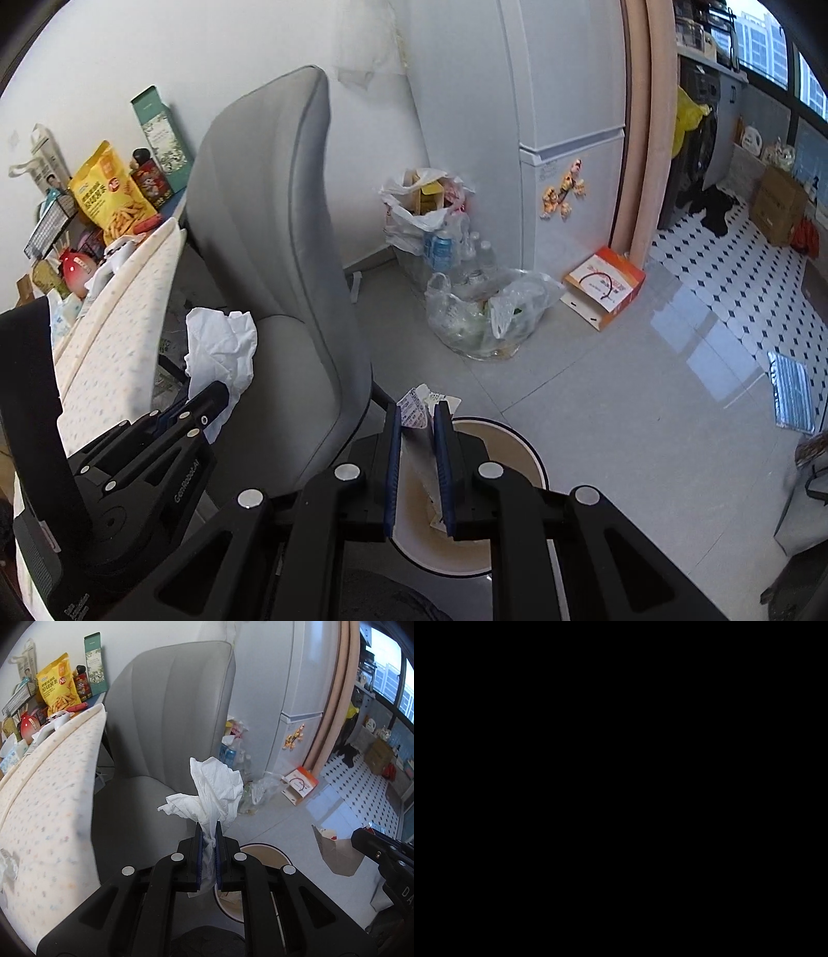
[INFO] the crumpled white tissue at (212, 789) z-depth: 11.6 cm
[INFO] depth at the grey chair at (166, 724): 41.3 cm
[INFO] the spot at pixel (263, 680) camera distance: 64.1 cm
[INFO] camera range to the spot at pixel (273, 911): 4.2 cm
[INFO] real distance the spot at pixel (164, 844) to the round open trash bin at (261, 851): 29.3 cm
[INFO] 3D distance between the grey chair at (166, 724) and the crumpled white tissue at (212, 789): 36.4 cm
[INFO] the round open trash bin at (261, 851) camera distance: 44.9 cm
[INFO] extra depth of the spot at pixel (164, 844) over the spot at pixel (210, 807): 30.5 cm
